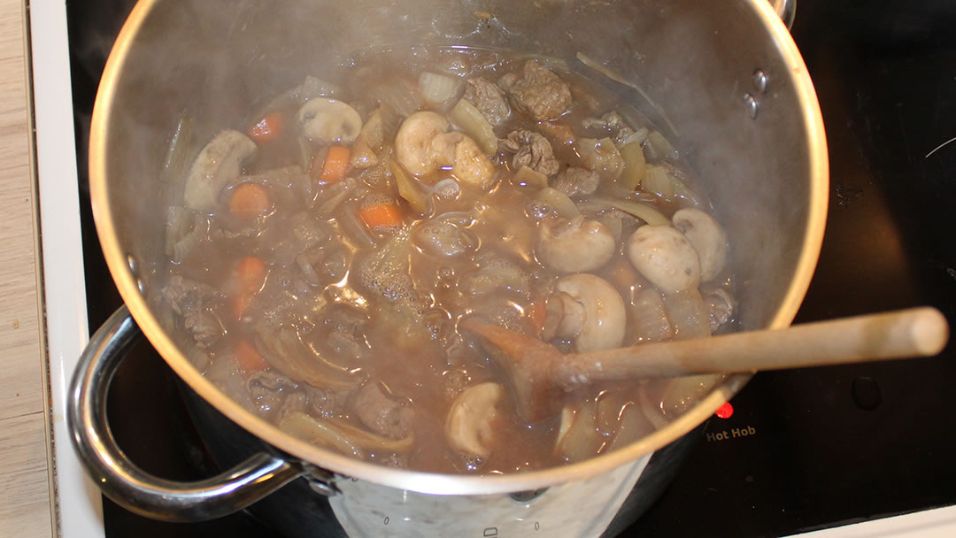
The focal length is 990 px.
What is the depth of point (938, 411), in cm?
53.2
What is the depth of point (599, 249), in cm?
57.2
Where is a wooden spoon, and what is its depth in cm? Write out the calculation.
Pixel: (709, 353)
Opposite edges: (503, 368), (946, 334)
Apparent size = √((946 - 503)² + (368 - 334)²) = 444 px
True size ≈ 18.0 cm
Depth = focal length × true size / apparent size = 990 × 18.0 / 444 = 40.1 cm
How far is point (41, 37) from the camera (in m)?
0.553
